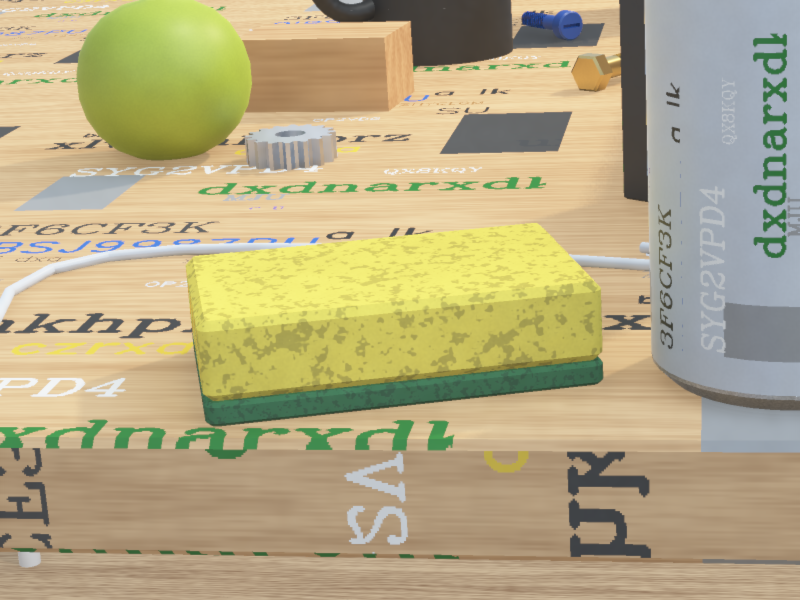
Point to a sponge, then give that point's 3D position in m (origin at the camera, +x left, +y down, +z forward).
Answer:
(390, 323), at (0.002, 0.005, 0.422)

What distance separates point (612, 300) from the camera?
50.0 centimetres

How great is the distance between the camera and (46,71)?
0.940 meters

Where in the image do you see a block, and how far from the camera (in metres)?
(329, 66), 0.782 metres

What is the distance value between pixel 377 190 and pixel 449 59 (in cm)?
25.8

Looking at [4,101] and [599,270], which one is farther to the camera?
[4,101]

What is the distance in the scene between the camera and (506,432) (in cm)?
40.9

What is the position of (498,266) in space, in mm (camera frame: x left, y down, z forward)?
(-24, -8, 446)

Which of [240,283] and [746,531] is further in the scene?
[240,283]

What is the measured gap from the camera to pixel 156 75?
26.53 inches

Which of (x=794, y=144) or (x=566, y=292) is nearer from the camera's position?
(x=794, y=144)

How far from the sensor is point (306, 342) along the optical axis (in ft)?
1.378

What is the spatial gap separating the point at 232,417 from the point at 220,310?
0.083ft

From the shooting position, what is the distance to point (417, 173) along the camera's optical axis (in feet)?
2.178

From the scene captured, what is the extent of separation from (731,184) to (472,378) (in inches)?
3.06

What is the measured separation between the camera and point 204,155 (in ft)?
2.350

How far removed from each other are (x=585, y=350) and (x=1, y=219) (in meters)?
0.276

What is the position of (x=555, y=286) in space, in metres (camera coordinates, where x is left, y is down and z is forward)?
(-0.037, -0.003, 0.428)

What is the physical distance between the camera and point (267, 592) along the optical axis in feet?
7.350
